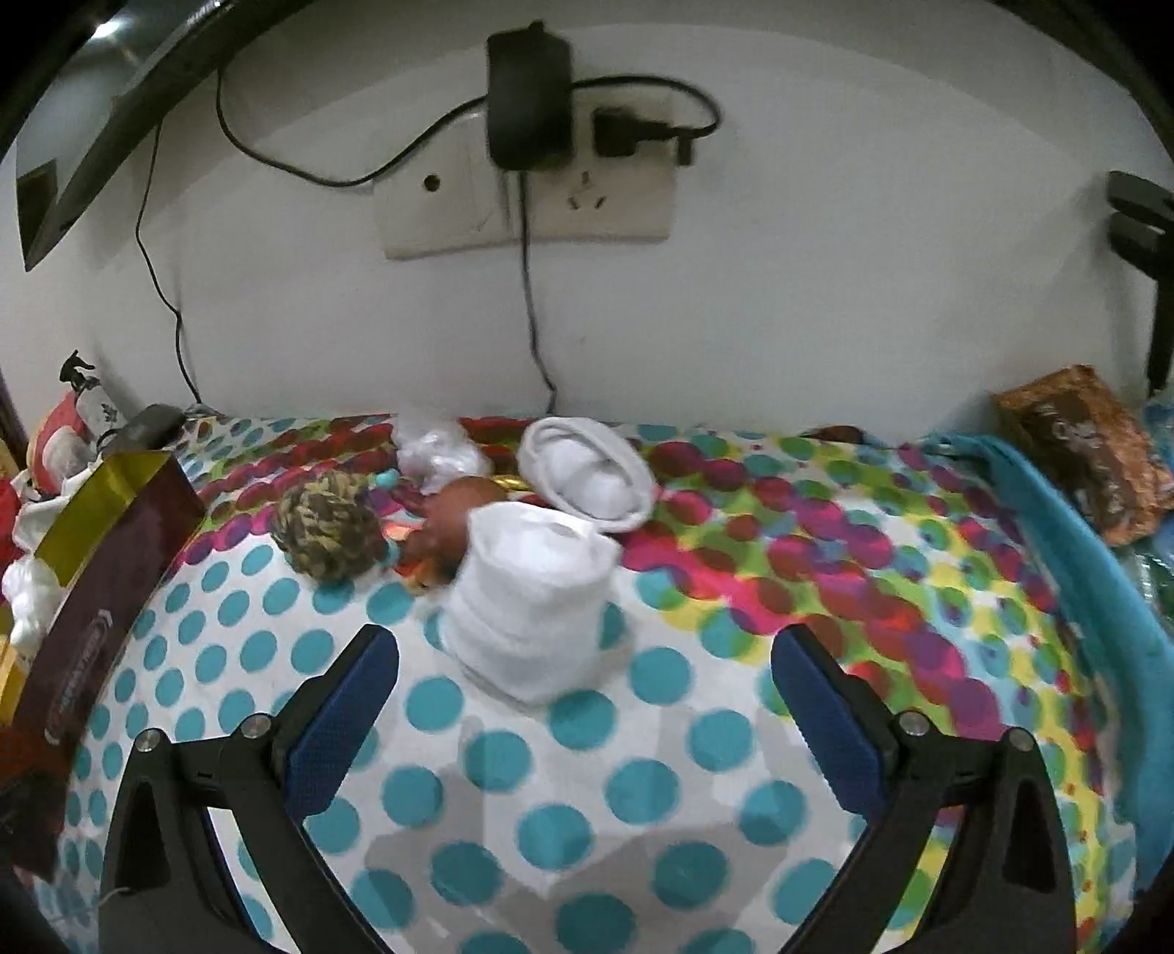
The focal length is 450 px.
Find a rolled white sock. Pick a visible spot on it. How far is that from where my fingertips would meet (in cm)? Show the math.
Where the fingertips would meet: at (588, 623), depth ~ 12.9 cm
Rolled white sock: at (529, 601), depth ~ 11.9 cm
Forward = object depth - fingertip depth = 11.9 - 12.9 = -1.0 cm
Right of the fingertips ~ -1.6 cm
Down from the fingertips ~ -0.9 cm
Distance = sqrt(forward**2 + right**2 + down**2) = sqrt((-1.0)**2 + (-1.6)**2 + (-0.9)**2) = 2.1 cm
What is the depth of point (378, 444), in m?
0.28
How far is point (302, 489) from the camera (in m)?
0.18
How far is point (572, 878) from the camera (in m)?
0.10
